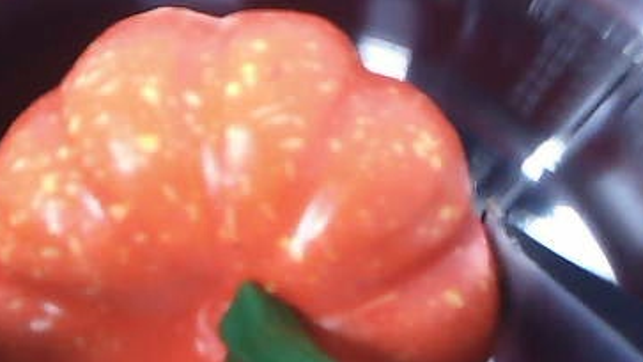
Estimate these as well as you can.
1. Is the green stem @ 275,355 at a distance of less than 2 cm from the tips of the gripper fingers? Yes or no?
no
